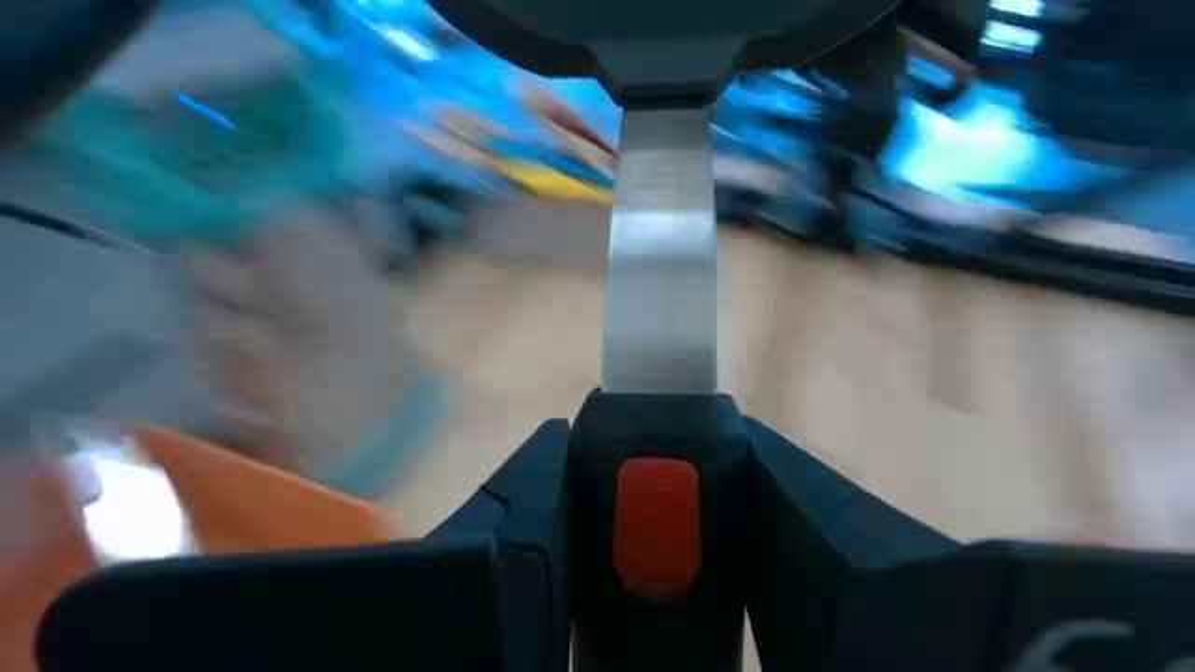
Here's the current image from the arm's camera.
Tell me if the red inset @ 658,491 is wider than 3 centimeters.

no

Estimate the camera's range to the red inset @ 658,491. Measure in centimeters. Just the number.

8.3

